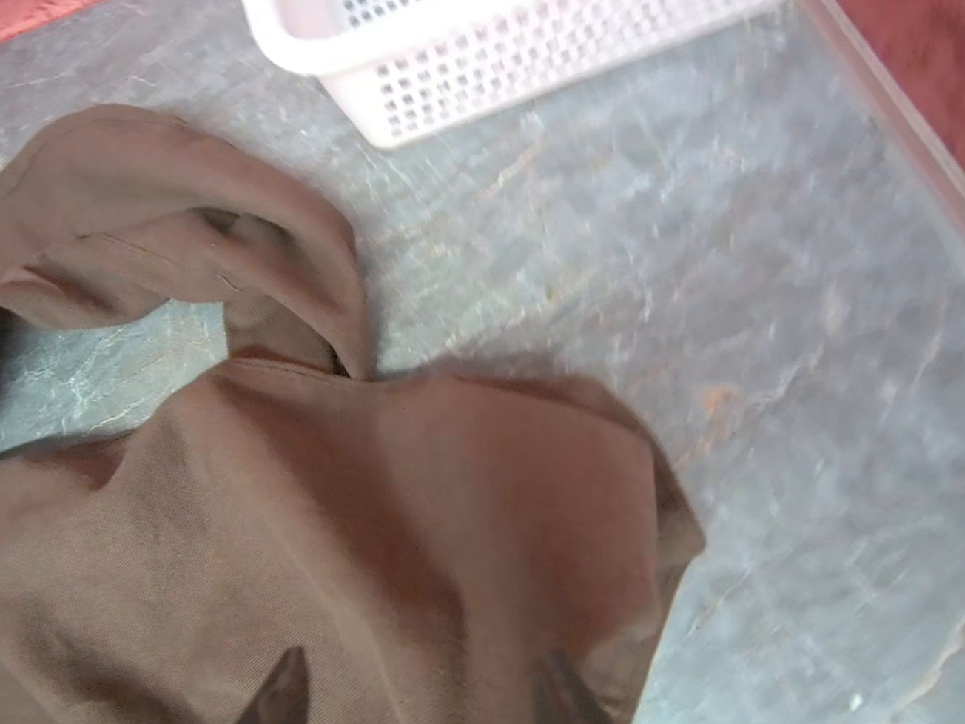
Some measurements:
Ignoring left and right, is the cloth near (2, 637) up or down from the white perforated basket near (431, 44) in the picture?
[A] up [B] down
B
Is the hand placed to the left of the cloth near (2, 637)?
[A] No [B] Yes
A
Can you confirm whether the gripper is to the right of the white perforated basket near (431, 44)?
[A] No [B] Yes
A
